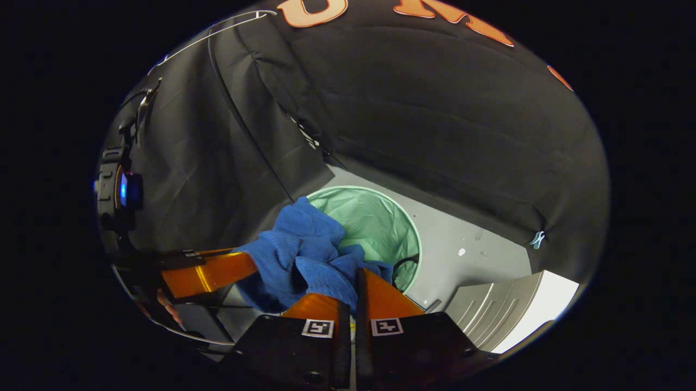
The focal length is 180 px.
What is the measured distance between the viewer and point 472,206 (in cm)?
72.8

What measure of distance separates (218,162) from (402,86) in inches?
30.05

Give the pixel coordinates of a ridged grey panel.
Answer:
(489, 315)

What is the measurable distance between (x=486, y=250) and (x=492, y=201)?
366 mm

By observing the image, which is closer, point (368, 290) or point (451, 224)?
point (368, 290)

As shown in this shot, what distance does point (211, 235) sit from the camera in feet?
2.443

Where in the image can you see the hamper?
(380, 217)

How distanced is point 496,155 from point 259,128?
38.21 inches

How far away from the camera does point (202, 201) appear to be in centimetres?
61.8

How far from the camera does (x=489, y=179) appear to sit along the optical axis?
0.550 meters

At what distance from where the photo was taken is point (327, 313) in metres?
0.083

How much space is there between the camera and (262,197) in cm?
83.0

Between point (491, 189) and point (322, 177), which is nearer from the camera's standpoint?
point (491, 189)

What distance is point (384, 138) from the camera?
687 millimetres

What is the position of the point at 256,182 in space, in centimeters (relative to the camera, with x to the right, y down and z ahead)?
(-44.9, -9.3, 75.5)

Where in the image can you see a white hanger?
(217, 30)

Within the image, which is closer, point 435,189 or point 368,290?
point 368,290

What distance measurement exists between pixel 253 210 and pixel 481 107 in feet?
3.659

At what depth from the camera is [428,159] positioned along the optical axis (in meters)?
0.658

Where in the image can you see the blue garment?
(304, 255)

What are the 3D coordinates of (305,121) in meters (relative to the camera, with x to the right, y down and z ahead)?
(-0.229, -0.467, 0.813)
